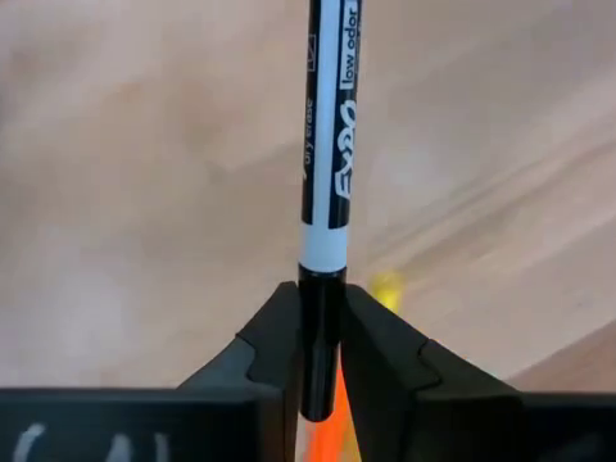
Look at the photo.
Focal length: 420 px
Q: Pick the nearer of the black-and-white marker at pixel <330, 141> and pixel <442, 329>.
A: The black-and-white marker at pixel <330, 141>.
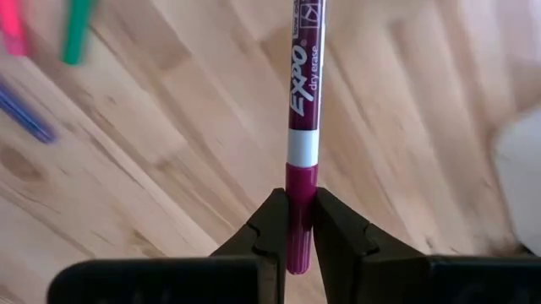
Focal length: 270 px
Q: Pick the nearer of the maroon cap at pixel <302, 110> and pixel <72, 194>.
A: The maroon cap at pixel <302, 110>.
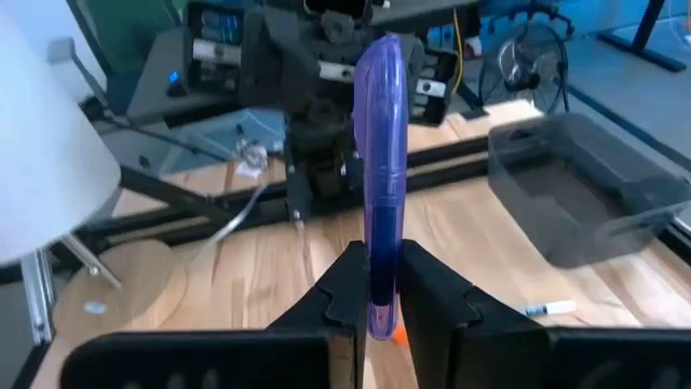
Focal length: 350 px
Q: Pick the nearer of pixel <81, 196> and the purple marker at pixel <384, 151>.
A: The purple marker at pixel <384, 151>.
